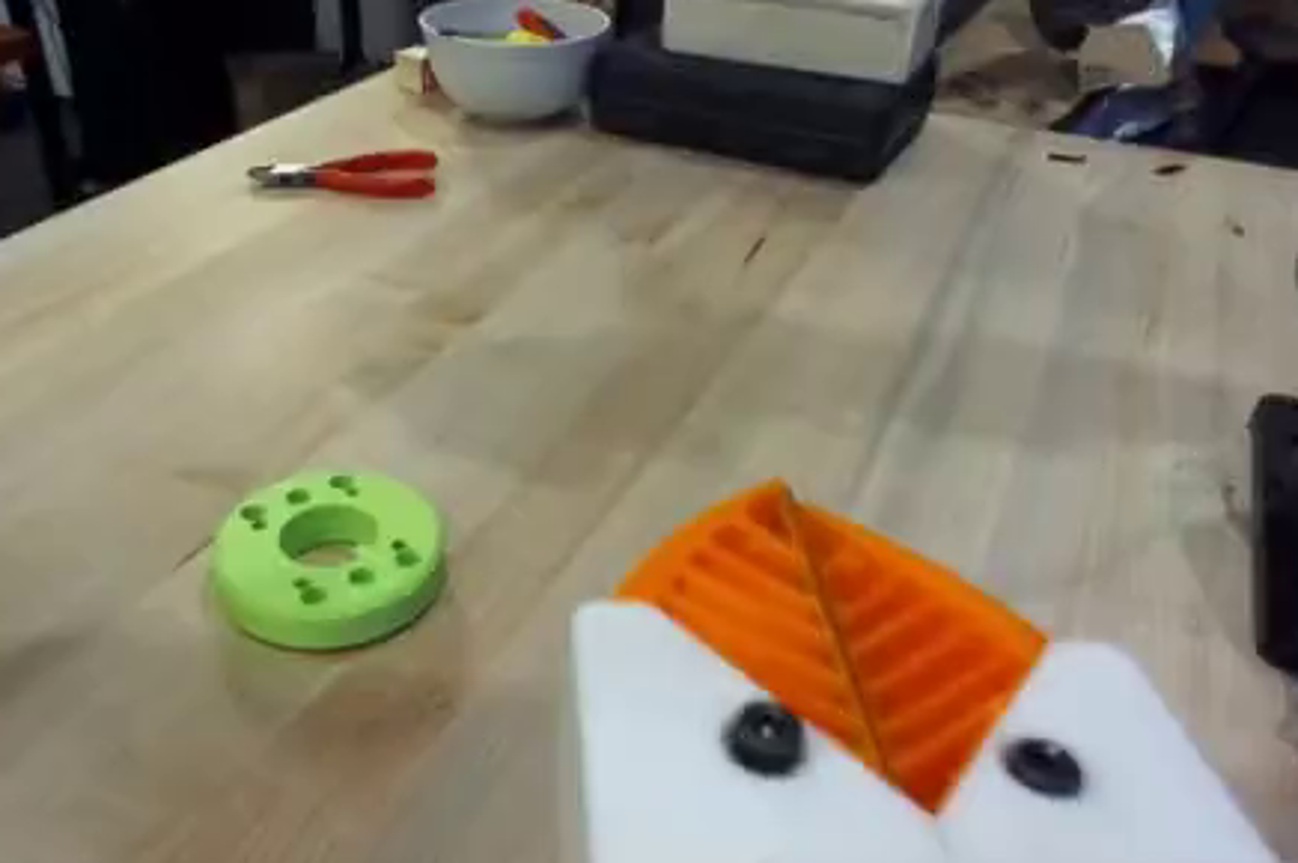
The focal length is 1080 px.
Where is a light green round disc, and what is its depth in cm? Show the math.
Position in the image: (328, 543)
Edges: (212, 559), (442, 559)
Span in the image = 442 - 212 = 230 px
Physical span: about 8.6 cm
Distance from the camera = focal length * physical span / span in the image = 1080 * 8.6 / 230 = 40.4 cm
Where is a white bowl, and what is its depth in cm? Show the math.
Position in the image: (513, 81)
Edges: (430, 58), (590, 58)
Span in the image = 590 - 430 = 160 px
Physical span: about 12.4 cm
Distance from the camera = focal length * physical span / span in the image = 1080 * 12.4 / 160 = 83.7 cm
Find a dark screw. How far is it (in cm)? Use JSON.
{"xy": [1043, 763], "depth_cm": 10.8}
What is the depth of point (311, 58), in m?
2.58
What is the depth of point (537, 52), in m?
0.81
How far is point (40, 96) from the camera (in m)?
2.71
